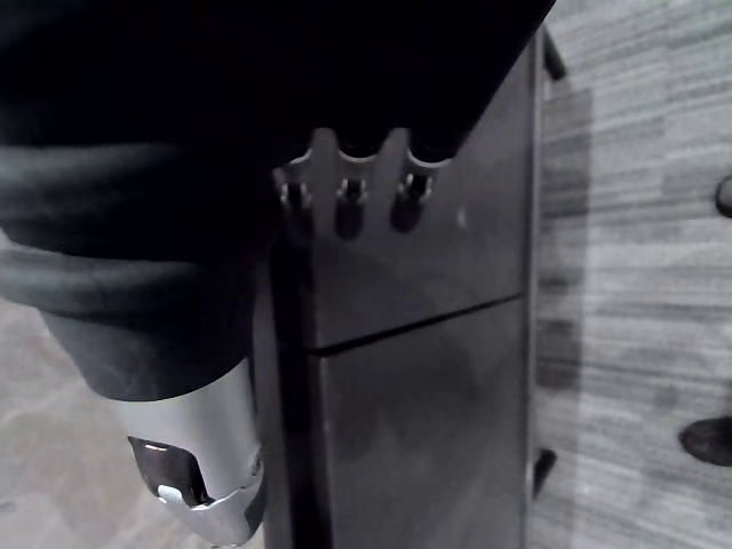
Is it the case that the surface at <221, 329> lies farther from the camera than the surface at <609, 143>? Return a boolean. false
Less than 120 centimetres from the camera: is that where the surface at <580, 294> is? Return a boolean. true
Depth estimate for the surface at <562, 423>, please. Report lengths in cm. Number only. 61.9
